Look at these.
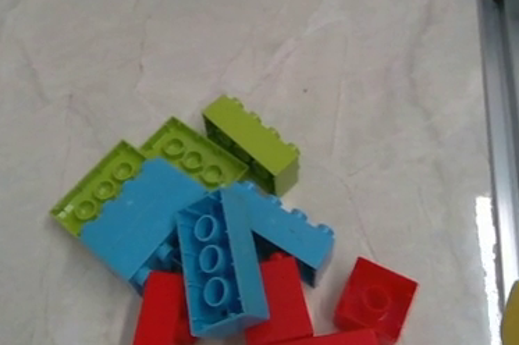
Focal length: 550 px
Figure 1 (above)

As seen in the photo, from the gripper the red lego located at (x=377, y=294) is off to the right.
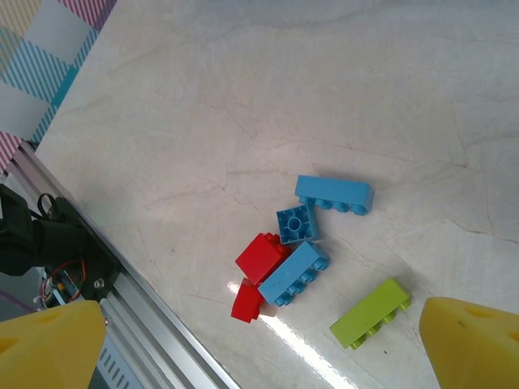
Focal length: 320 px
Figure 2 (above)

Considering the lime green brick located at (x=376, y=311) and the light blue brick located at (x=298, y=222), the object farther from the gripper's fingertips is the light blue brick.
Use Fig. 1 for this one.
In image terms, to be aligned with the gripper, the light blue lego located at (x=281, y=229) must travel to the left.
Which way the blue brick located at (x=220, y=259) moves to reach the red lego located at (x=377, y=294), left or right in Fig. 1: right.
